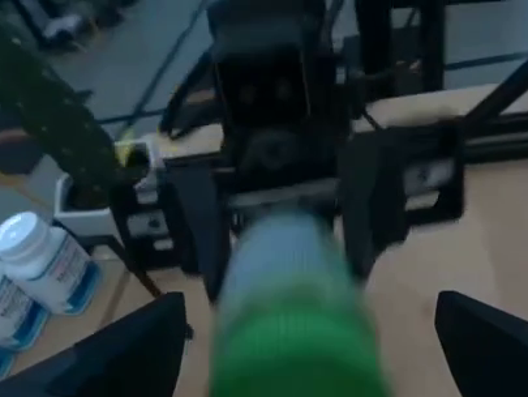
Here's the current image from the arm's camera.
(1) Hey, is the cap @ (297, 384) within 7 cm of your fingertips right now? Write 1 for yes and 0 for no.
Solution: 1
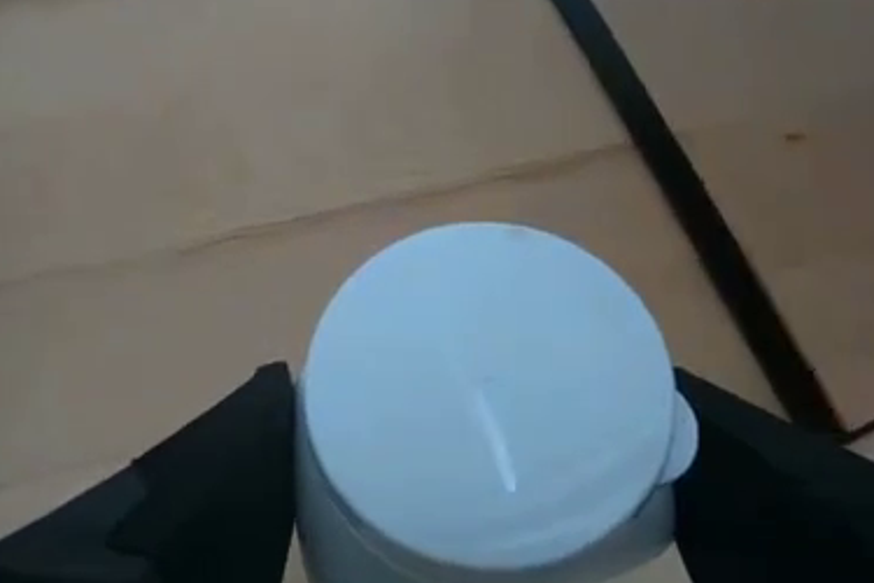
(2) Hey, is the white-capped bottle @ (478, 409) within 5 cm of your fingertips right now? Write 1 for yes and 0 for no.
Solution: 1
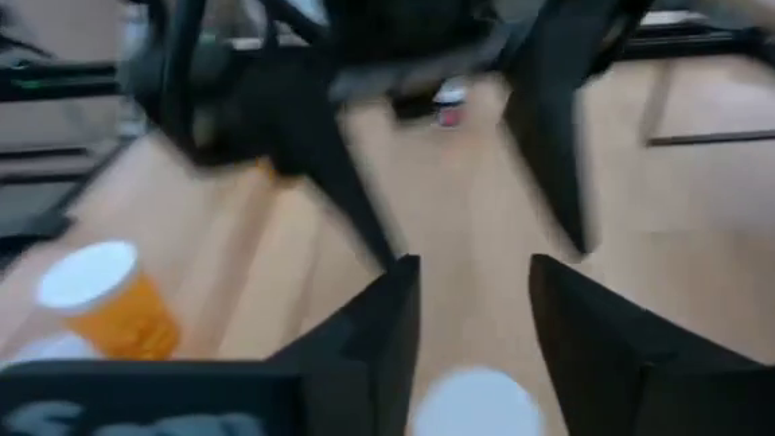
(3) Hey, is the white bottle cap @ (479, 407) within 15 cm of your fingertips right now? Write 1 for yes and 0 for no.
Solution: 1
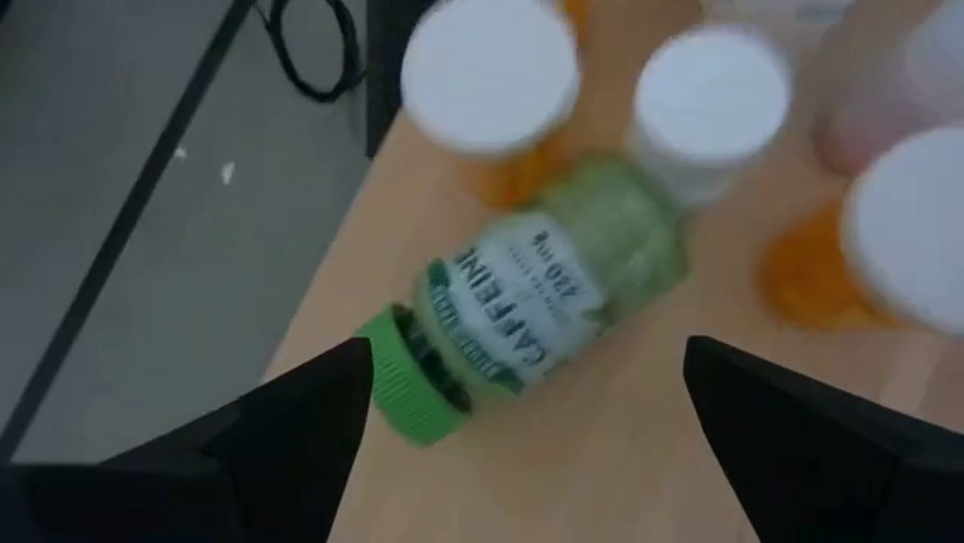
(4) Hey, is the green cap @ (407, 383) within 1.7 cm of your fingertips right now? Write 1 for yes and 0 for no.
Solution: 0
